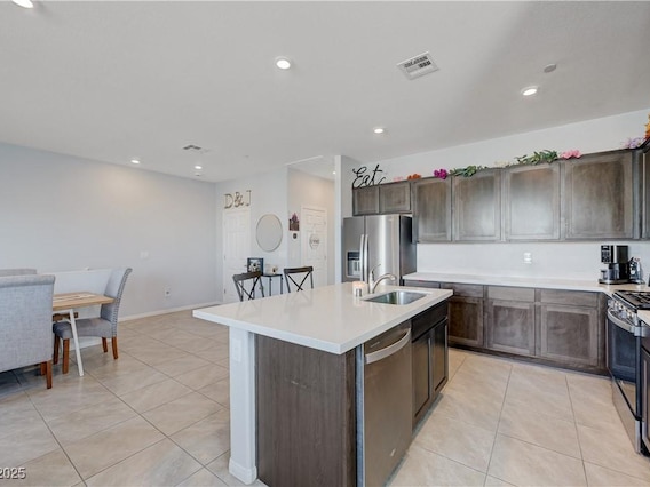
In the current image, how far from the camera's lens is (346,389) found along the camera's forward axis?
1391 millimetres

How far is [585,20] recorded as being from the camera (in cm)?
189

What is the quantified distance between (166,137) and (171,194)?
7.76 ft

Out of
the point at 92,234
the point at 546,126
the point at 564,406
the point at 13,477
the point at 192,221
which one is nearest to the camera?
the point at 13,477

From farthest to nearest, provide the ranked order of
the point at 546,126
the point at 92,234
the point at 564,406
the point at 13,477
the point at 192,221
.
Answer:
1. the point at 192,221
2. the point at 92,234
3. the point at 546,126
4. the point at 564,406
5. the point at 13,477

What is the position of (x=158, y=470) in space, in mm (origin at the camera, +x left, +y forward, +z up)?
(984, 1843, -1343)

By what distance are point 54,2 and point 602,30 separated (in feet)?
11.0

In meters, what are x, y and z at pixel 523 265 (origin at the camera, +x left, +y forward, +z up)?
(-2.48, 3.85, -0.28)

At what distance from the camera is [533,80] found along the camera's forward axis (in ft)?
8.50

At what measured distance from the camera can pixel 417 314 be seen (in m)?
2.00

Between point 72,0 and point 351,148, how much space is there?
10.5 ft

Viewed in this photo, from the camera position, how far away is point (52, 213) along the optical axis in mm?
4645

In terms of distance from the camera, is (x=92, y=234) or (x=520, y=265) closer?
(x=520, y=265)

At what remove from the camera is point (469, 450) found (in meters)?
1.97

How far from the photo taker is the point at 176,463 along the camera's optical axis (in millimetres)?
1902

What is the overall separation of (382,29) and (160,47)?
1.54 m

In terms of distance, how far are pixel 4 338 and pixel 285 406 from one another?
2712 mm

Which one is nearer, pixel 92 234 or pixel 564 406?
pixel 564 406

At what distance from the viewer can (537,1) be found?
1.76 m

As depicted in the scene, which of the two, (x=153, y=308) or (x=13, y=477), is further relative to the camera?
(x=153, y=308)

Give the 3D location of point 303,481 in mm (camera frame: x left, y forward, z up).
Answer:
(103, 1528, -1174)

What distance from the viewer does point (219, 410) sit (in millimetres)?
2481

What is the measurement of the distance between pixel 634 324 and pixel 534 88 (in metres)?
2.04
